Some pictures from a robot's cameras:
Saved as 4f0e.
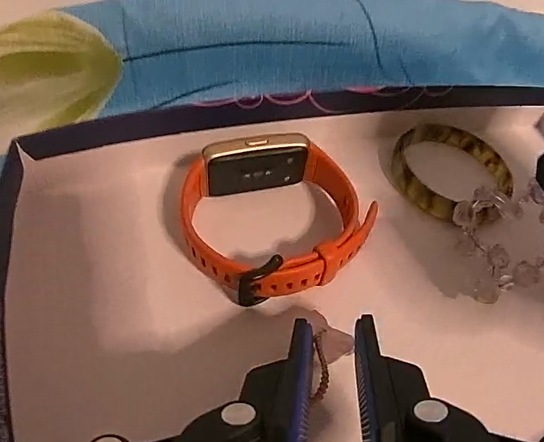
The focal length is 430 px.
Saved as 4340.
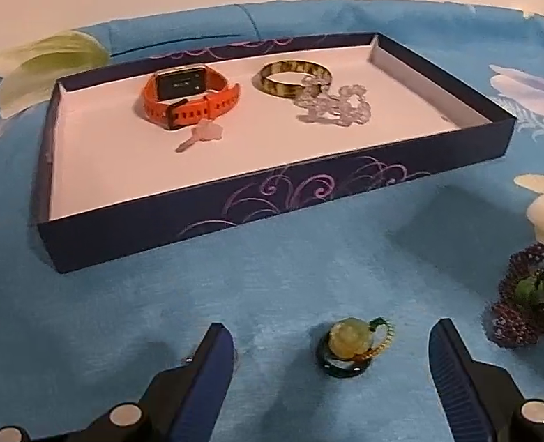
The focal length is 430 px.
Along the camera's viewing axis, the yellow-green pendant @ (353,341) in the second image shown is 15.6 centimeters out.
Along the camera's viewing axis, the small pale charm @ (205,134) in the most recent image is 27.7 centimeters out.
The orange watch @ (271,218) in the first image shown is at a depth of 16.8 centimeters.
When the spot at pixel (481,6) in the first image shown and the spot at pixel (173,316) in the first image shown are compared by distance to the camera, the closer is the spot at pixel (173,316) in the first image shown.
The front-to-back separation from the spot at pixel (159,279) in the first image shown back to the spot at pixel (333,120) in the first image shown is 4.1 centimeters.
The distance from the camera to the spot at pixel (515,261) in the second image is 19.5 centimeters.
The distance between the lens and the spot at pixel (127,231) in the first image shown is 16.0 centimeters.
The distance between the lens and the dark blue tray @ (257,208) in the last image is 21.6 centimeters.
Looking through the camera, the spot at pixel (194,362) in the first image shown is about 13.1 centimeters away.
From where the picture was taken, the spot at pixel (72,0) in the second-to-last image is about 19.8 centimeters away.
